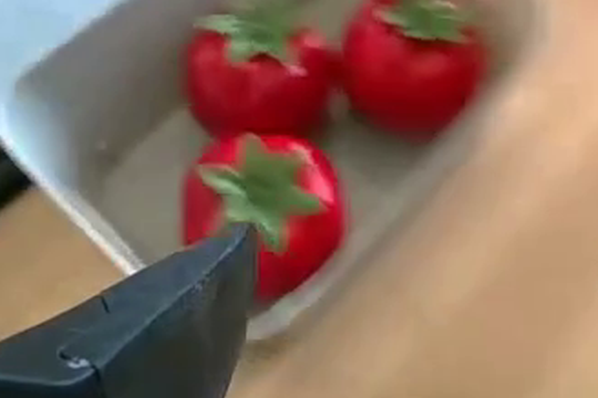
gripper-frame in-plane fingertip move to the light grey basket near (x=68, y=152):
0.16 m left and 0.04 m down
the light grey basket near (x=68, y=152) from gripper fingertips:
0.23 m
